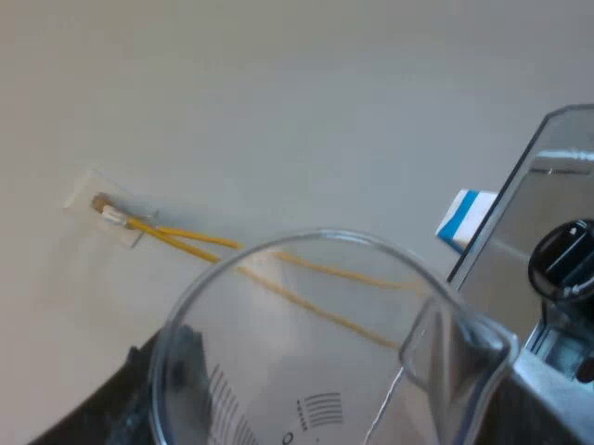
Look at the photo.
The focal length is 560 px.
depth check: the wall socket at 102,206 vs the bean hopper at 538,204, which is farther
wall socket
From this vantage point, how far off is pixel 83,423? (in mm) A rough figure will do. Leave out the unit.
80
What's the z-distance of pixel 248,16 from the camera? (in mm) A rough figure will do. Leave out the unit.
925
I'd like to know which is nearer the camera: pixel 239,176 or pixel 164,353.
pixel 164,353
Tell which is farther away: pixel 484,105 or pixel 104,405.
pixel 484,105
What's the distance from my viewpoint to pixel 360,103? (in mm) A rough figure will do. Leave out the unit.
1017
